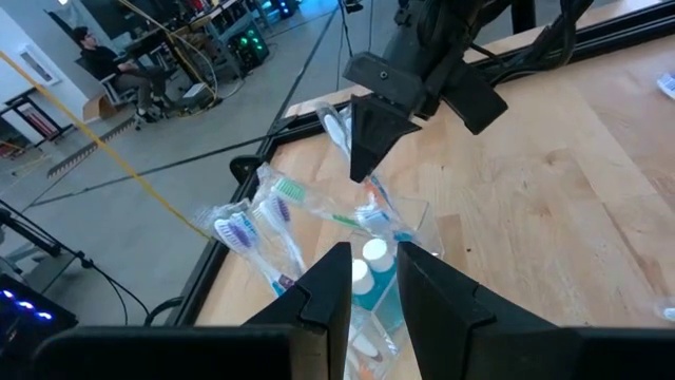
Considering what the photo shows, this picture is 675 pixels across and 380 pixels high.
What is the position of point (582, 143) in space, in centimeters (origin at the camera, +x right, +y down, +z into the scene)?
(29.6, -6.1, 41.3)

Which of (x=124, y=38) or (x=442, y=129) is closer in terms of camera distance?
(x=442, y=129)

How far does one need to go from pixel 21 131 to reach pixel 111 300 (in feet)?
15.031

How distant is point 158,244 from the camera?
229.2 centimetres

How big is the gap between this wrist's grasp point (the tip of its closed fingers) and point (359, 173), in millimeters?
201

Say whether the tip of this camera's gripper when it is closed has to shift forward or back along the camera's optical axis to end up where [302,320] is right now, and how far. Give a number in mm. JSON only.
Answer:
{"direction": "back", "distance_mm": 50}

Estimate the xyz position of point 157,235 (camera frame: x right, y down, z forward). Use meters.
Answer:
(-1.280, 0.299, 2.381)

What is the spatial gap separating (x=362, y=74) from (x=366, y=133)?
2.86 inches

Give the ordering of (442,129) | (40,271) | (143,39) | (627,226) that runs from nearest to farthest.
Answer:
(627,226) < (442,129) < (40,271) < (143,39)

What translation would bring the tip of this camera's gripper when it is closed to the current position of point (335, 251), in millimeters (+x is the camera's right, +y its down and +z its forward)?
(-11, -3, -13)

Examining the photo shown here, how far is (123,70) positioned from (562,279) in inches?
197.61

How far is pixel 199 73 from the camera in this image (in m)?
4.296

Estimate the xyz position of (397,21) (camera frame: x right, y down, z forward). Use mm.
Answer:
(46, -140, 278)

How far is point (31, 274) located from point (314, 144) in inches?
109.97

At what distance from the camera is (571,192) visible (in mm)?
369

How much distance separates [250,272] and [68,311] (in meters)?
2.210

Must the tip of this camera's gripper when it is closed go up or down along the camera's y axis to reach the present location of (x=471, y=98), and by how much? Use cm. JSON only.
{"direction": "up", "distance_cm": 9.6}

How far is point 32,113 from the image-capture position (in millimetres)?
4907

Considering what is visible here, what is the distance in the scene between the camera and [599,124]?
1.393ft

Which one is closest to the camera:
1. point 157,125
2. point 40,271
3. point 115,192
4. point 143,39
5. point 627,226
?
point 627,226

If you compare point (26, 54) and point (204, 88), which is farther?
point (26, 54)

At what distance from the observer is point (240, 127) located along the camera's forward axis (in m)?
3.277

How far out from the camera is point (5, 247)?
2.653 metres

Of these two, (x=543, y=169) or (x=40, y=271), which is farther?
(x=40, y=271)

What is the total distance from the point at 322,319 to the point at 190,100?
15.159 ft

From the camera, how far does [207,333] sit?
0.035 metres

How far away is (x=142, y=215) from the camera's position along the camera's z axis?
8.847 feet
